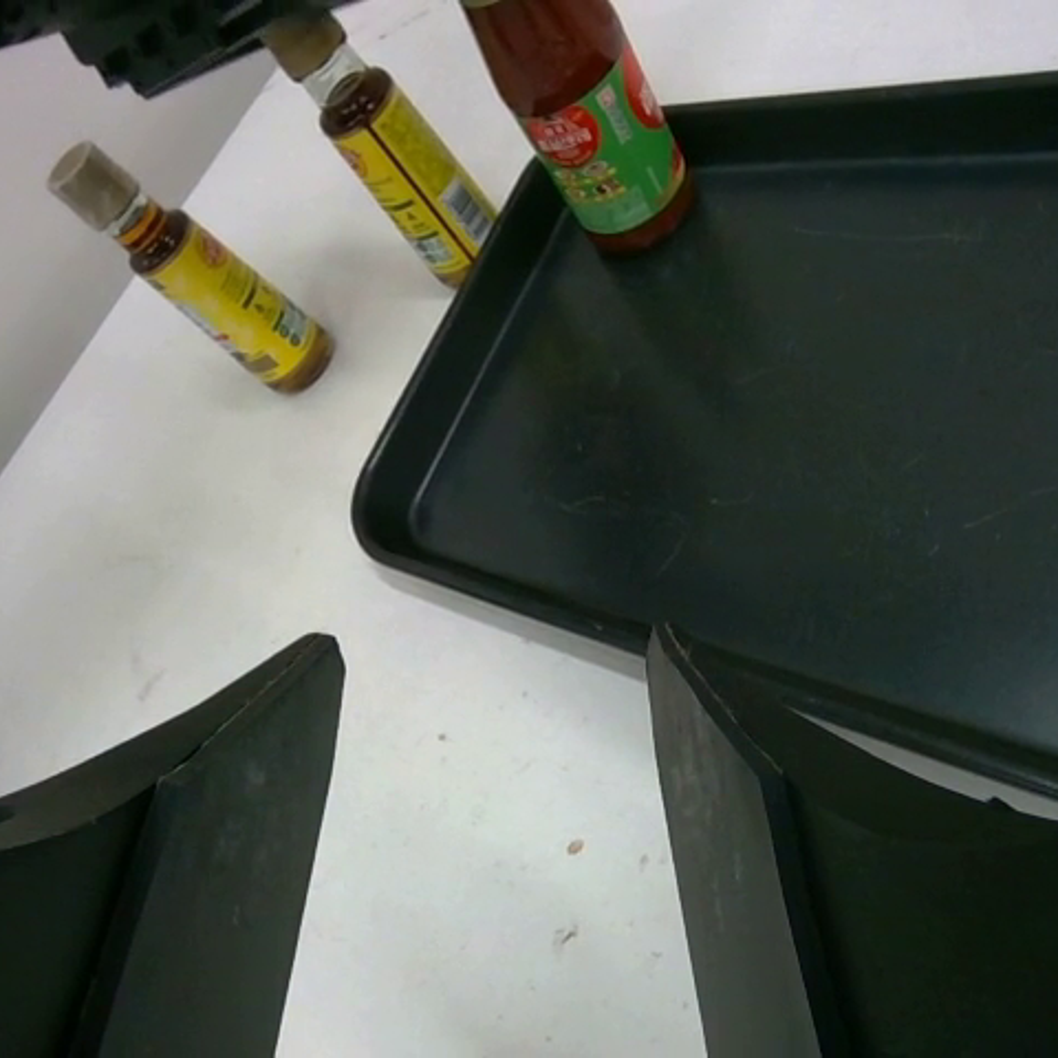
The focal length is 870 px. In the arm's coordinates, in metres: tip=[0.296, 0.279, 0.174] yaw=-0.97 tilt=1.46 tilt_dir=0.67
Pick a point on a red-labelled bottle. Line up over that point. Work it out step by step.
Red-labelled bottle: at (594, 142)
Going straight down, the gripper lands at: (751, 834)
Error right in the image ≈ -0.002 m
Error up in the image ≈ 0.248 m
Image right, in the arm's axes = (cos(yaw), sin(yaw)) = (cos(-0.97), sin(-0.97)) = (0.565, -0.825)
Image up, in the arm's axes = (-sin(yaw), cos(yaw)) = (0.825, 0.565)
Move = error right × image right + error up × image up = -0.002 × (0.565, -0.825) + 0.248 × (0.825, 0.565) = (0.203, 0.142) m
Goal = tip + move = (0.296, 0.279) + (0.203, 0.142) = (0.499, 0.421) m
Length of the move = √(0.203² + 0.142²) = 0.248 m
Lined up already (within 0.02 m)? 0.248 ≥ 0.02, so no
